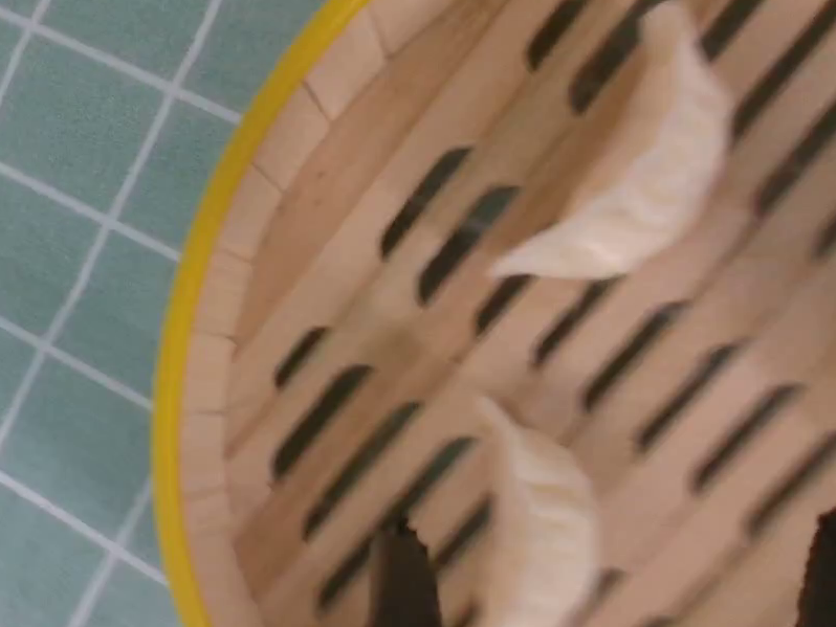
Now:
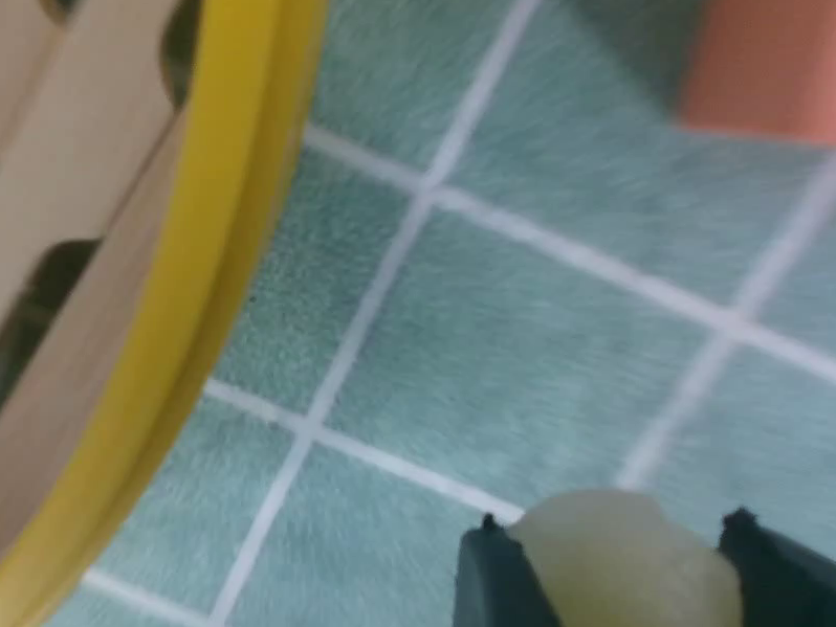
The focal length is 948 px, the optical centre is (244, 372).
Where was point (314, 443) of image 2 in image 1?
out of view
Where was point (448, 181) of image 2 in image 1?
out of view
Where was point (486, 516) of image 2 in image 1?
out of view
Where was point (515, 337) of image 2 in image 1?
out of view
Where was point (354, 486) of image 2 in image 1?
out of view
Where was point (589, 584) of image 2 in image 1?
out of view
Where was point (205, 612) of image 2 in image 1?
out of view
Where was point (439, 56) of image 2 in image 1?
out of view
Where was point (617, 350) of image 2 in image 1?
out of view
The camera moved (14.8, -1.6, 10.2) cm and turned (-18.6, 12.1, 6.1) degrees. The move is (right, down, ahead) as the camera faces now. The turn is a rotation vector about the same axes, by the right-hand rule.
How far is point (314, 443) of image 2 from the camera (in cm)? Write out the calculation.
Same point in image 1: out of view, so can't triangulate
Estimated depth: about 14.4 cm
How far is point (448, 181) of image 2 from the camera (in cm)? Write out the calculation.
Same point in image 1: out of view, so can't triangulate
Estimated depth: about 13.0 cm
